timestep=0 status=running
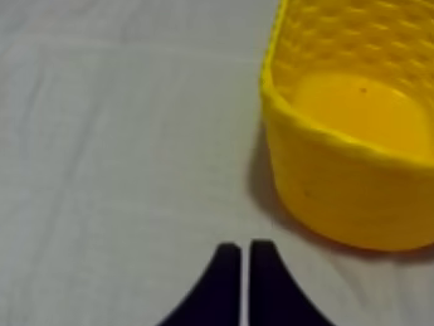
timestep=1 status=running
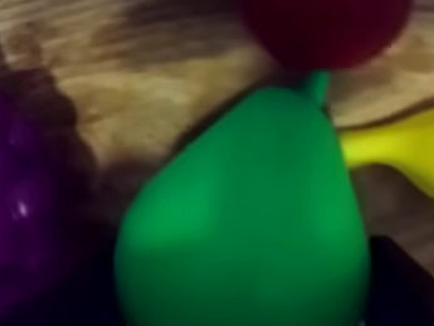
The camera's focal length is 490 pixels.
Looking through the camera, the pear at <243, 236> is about 104 mm away.
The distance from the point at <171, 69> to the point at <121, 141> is 30 mm.
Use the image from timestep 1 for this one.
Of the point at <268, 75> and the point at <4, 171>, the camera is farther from the point at <268, 75>.
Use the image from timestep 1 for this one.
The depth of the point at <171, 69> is 160 mm.
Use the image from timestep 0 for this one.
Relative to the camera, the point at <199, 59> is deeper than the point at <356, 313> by 153 mm.
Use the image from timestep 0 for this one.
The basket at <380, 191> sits 258 mm from the camera.
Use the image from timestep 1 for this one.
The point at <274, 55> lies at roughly 145 mm from the camera.
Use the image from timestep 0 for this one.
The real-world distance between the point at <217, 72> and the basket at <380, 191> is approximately 218 mm.
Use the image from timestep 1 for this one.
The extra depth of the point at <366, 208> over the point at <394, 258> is 59 mm.
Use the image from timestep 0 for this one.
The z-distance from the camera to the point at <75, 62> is 421 mm.
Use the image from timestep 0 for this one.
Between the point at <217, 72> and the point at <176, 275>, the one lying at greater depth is the point at <217, 72>.
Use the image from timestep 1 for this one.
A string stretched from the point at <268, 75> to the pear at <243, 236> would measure 69 mm.
